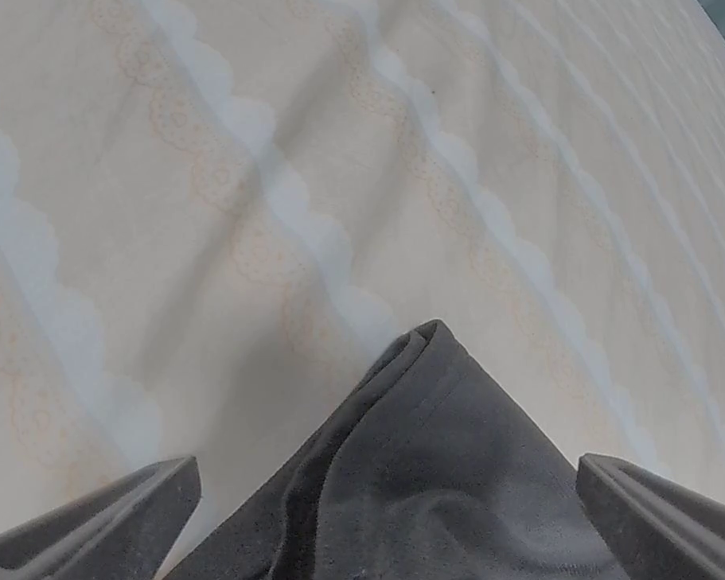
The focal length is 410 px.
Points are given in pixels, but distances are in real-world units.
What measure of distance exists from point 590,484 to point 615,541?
0.050ft

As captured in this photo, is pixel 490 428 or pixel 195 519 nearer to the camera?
pixel 195 519

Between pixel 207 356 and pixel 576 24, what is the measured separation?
0.352m

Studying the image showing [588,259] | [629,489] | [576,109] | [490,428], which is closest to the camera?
[629,489]

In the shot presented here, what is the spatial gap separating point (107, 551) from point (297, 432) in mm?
65

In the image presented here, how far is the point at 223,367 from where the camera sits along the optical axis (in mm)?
113

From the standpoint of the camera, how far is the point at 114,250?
0.351 feet

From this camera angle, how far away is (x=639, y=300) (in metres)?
0.203

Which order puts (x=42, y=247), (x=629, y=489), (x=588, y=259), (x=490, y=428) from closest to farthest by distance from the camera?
1. (x=629, y=489)
2. (x=42, y=247)
3. (x=490, y=428)
4. (x=588, y=259)

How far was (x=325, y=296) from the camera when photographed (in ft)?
0.432

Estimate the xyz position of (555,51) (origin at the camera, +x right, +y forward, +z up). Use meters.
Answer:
(0.129, 0.235, 0.161)

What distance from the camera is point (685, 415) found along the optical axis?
0.200 metres

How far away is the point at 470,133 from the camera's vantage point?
0.177 meters

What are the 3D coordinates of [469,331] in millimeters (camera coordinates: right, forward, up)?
(40, 151, -16)

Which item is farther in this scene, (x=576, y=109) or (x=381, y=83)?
(x=576, y=109)

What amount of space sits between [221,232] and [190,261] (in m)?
0.013

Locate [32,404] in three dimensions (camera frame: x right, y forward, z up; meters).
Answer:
(-0.087, 0.091, -0.031)

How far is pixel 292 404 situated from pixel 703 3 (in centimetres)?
154.6

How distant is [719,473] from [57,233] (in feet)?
1.204

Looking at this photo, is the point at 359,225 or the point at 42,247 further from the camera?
the point at 359,225

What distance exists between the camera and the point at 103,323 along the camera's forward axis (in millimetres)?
102

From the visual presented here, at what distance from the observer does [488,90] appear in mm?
191

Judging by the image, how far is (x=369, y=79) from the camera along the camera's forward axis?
160mm
